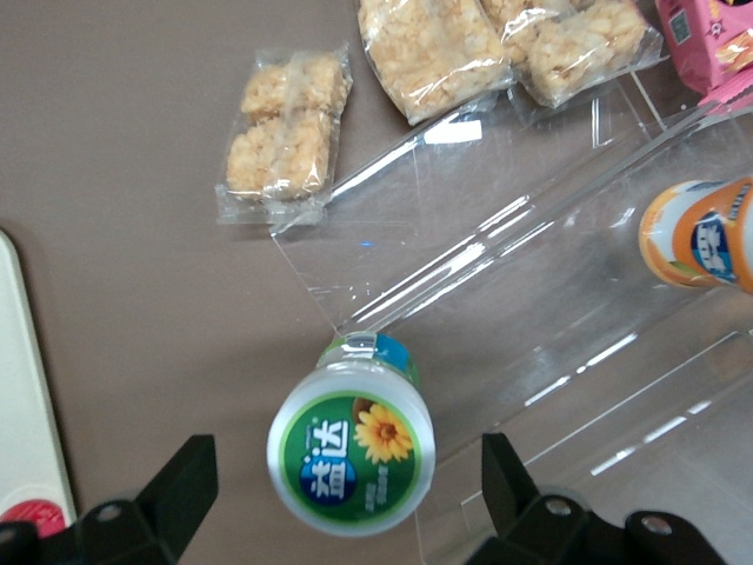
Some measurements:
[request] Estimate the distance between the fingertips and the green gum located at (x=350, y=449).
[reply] around 1.1 cm
